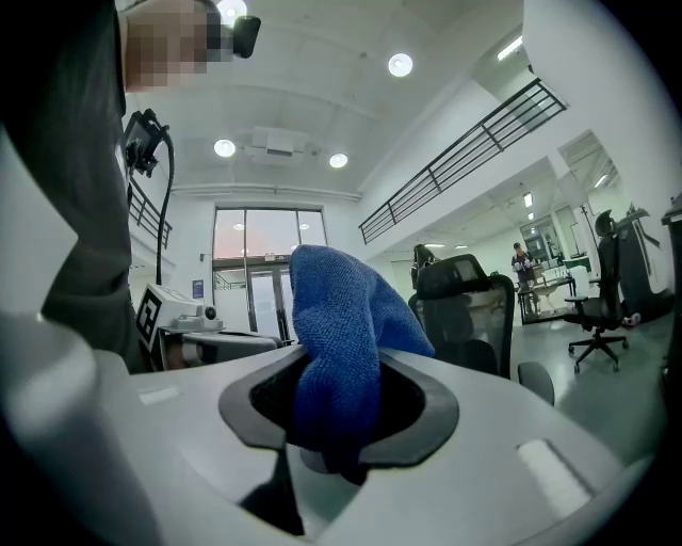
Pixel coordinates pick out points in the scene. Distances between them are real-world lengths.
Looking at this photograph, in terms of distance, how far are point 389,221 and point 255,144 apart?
4078mm

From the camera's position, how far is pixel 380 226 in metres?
4.735

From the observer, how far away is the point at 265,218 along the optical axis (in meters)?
4.599

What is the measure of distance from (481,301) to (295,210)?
539.8 centimetres

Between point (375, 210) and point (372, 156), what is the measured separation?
174.7 centimetres

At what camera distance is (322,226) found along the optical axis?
5.372 m

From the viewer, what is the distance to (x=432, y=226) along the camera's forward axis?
3.433 meters

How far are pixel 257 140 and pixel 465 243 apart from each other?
25.154 feet

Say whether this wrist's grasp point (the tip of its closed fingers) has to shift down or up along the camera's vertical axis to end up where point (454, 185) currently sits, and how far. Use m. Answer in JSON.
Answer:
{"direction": "up", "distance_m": 1.655}

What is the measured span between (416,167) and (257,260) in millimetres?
4840

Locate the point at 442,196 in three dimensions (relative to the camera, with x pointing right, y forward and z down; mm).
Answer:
(2123, 2892, -1438)

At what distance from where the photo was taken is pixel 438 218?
3.042 m

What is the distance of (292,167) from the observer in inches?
168.25

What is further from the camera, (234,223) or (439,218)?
(234,223)

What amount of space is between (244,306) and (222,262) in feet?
4.359

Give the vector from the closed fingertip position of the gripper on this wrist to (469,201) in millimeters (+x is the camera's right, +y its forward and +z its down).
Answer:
(2384, 2295, -1249)

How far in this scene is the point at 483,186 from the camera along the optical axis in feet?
6.946

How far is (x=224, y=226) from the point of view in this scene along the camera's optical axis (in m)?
3.974

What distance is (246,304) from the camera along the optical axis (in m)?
3.761

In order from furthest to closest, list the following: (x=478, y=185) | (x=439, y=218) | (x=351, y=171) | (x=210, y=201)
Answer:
(x=351, y=171) > (x=210, y=201) > (x=439, y=218) > (x=478, y=185)

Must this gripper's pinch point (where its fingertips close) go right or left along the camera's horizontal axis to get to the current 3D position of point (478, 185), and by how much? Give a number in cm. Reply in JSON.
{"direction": "right", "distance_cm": 248.2}

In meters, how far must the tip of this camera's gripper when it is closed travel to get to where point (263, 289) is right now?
4.529

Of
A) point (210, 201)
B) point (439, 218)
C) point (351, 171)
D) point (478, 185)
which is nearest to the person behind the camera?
point (478, 185)

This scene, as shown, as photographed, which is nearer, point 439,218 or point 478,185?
point 478,185

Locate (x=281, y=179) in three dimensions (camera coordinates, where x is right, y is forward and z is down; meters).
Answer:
(-1.835, 4.439, -2.638)

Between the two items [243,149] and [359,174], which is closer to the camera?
[243,149]

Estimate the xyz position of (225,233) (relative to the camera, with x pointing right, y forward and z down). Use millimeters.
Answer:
(-3308, 3952, -922)
